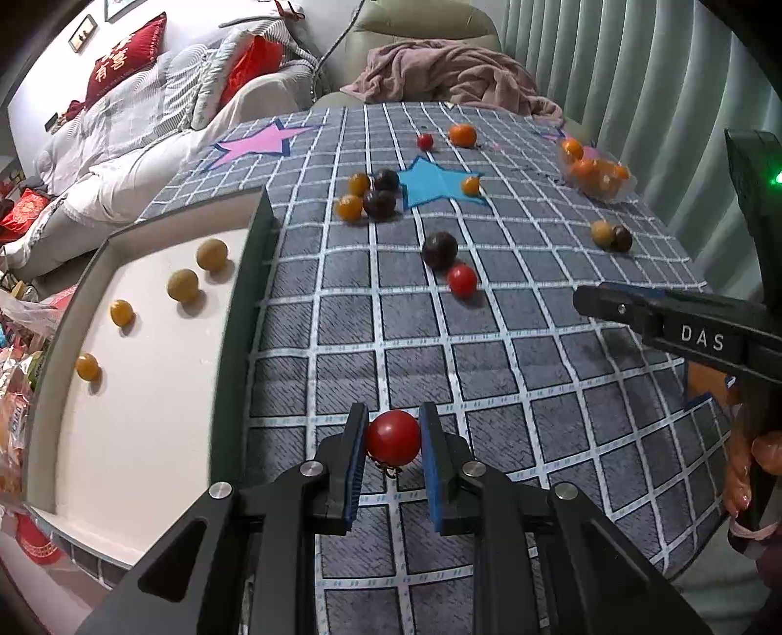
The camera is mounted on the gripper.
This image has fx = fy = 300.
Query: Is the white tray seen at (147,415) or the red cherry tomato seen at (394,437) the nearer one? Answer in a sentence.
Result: Out of the white tray seen at (147,415) and the red cherry tomato seen at (394,437), closest to the camera is the red cherry tomato.
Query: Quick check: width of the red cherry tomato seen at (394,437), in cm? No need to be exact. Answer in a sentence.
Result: The red cherry tomato seen at (394,437) has a width of 2 centimetres.
